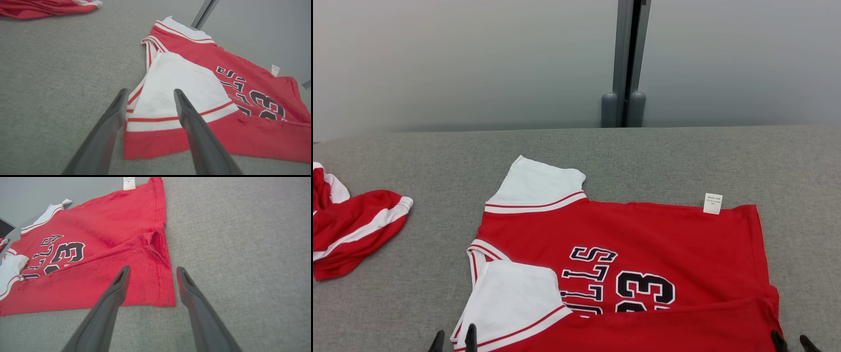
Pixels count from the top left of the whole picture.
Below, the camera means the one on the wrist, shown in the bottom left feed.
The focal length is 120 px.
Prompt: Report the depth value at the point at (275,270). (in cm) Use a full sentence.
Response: The distance between the lens and the point at (275,270) is 10.8 centimetres.

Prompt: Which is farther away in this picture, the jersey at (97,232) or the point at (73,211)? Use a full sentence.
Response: Depth comparison of the jersey at (97,232) and the point at (73,211): the farther is the point at (73,211).

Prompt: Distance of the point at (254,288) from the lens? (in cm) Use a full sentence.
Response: The camera sees the point at (254,288) at a depth of 10.8 centimetres.

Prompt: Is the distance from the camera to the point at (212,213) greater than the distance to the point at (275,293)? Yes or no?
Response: yes

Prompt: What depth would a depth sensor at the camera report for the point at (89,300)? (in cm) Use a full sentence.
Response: From where the picture was taken, the point at (89,300) is about 16.0 centimetres away.

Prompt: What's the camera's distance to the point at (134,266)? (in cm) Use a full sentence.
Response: Along the camera's viewing axis, the point at (134,266) is 15.5 centimetres out.

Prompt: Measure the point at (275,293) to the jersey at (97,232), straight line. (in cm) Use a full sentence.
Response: Measured point to point, the point at (275,293) and the jersey at (97,232) are 23.7 centimetres apart.

